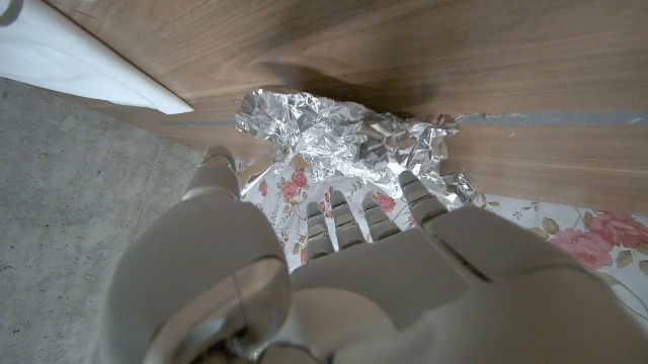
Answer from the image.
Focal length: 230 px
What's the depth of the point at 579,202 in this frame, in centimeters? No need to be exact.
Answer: It's 31 centimeters away.
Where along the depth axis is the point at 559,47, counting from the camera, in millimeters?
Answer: Roughly 113 millimeters.
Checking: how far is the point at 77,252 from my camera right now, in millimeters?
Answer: It's roughly 646 millimeters from the lens.
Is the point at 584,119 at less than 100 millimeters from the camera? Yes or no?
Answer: No.
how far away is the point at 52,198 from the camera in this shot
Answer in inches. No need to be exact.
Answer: Somewhere near 23 inches.
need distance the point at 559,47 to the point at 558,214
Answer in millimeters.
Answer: ~349 millimeters
